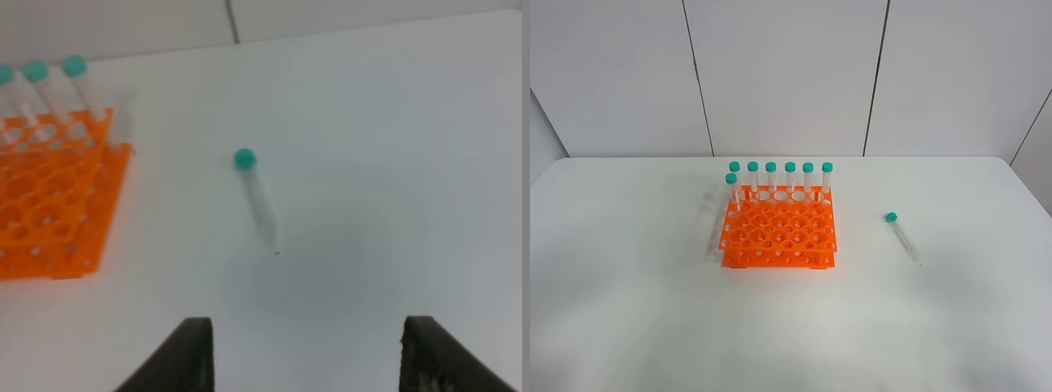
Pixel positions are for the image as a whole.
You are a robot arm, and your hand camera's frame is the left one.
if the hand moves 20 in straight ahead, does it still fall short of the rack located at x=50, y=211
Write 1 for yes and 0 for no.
0
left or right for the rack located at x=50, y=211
left
